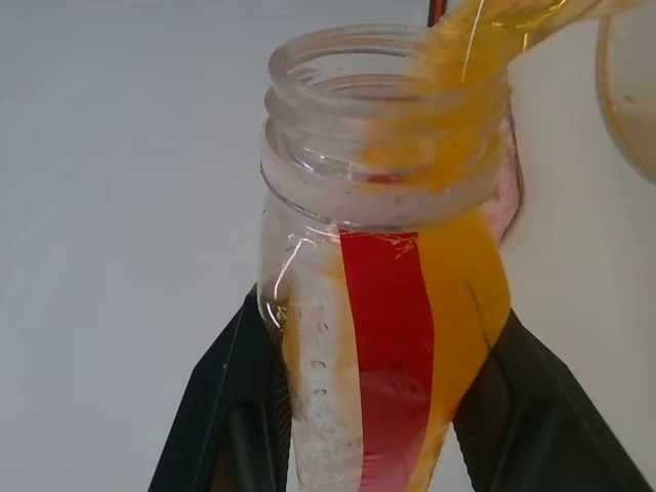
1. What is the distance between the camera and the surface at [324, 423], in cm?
7.5 cm
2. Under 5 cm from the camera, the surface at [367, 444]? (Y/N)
N
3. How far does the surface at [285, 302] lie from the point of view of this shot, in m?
0.072 m
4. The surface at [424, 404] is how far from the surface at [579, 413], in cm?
2.4 cm
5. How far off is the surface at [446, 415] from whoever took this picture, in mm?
69 mm
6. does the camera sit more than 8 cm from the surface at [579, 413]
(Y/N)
N
